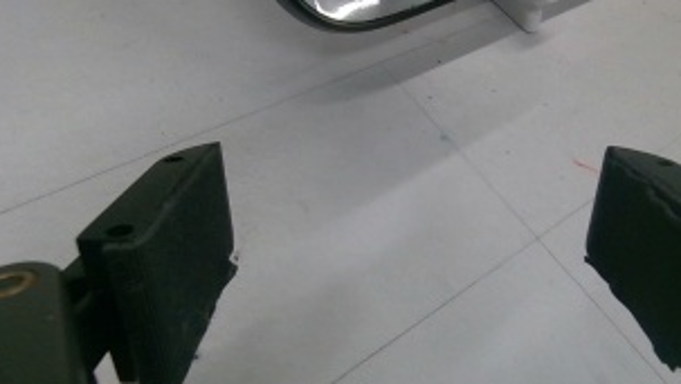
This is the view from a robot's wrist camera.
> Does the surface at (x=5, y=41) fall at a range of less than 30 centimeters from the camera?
yep
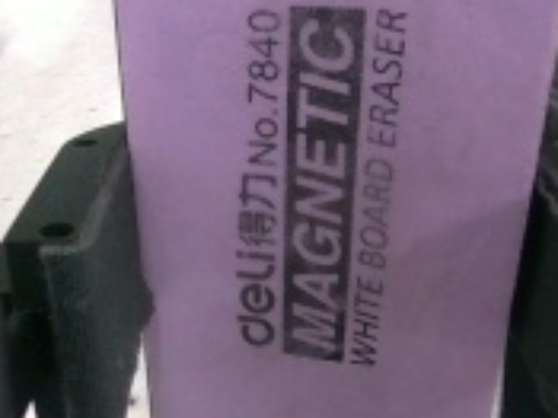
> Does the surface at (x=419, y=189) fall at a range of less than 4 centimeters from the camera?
nope
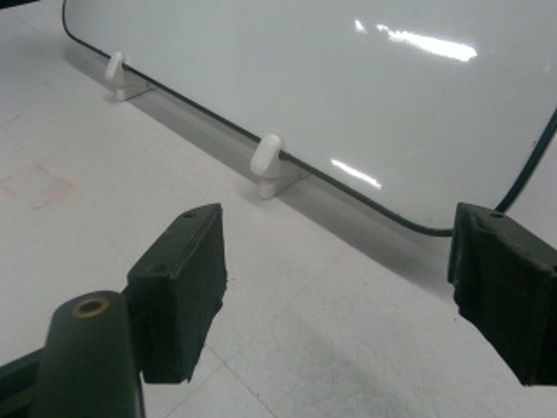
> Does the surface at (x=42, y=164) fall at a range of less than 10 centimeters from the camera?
nope
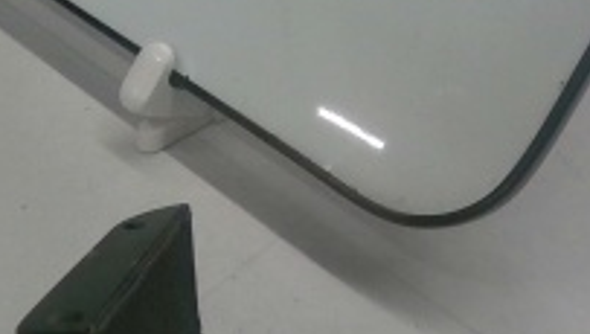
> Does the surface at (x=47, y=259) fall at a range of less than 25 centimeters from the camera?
yep
